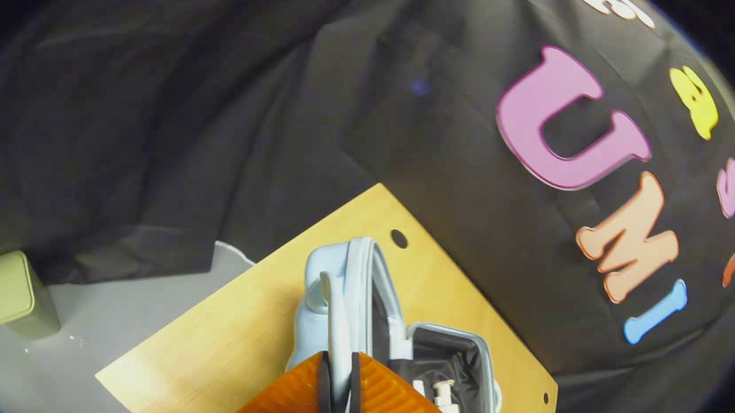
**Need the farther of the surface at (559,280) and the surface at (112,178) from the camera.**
The surface at (559,280).

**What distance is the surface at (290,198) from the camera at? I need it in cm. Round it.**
89cm.

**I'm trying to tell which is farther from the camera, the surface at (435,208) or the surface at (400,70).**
The surface at (435,208).

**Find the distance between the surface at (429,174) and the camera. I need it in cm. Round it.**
69cm.

